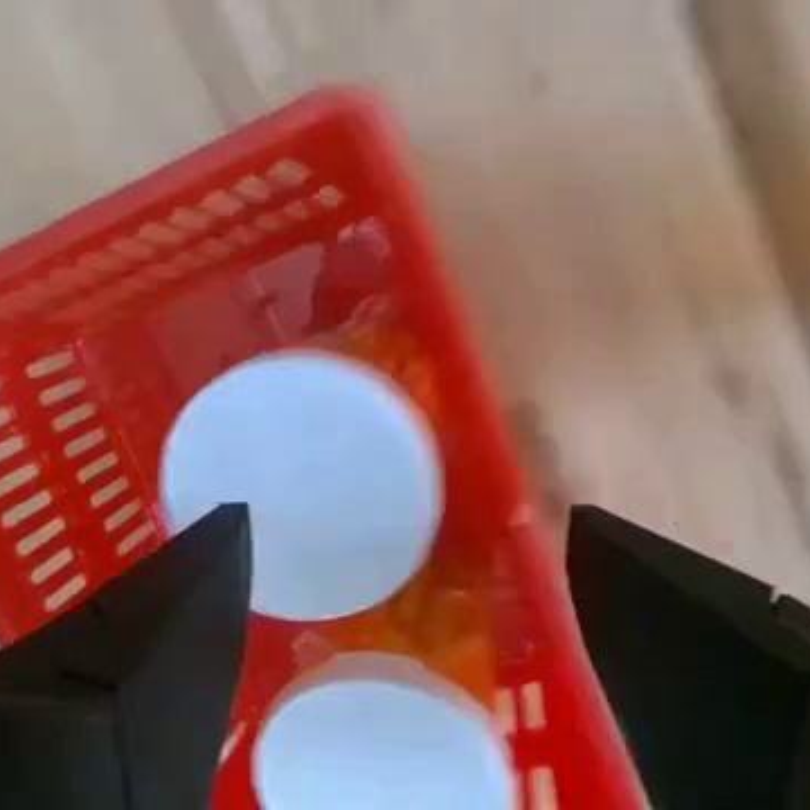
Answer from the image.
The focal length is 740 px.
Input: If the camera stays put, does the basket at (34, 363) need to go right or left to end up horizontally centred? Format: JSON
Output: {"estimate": "right"}
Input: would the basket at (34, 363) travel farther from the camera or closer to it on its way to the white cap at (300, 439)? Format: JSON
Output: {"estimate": "closer"}
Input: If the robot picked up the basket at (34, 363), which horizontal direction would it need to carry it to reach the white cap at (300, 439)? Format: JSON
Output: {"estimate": "right"}
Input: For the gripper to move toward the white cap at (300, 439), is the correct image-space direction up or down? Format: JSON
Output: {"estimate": "up"}
